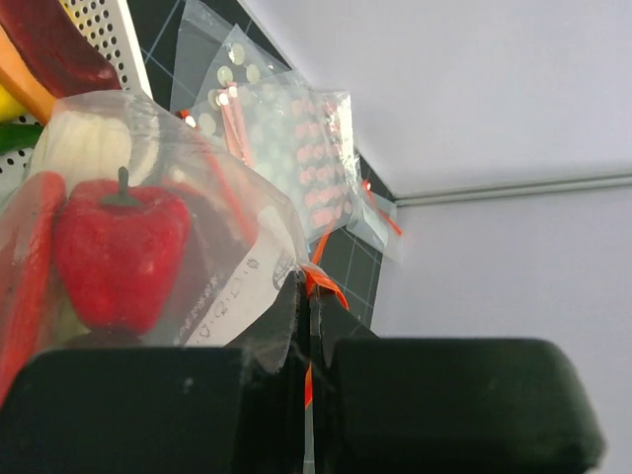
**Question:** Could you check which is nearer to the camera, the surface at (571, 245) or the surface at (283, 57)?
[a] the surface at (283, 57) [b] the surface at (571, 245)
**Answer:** [a] the surface at (283, 57)

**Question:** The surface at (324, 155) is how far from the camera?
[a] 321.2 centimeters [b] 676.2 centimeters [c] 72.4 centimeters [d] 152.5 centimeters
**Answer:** [c] 72.4 centimeters

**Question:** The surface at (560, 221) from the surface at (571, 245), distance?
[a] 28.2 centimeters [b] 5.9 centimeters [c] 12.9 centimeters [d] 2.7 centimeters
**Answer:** [b] 5.9 centimeters

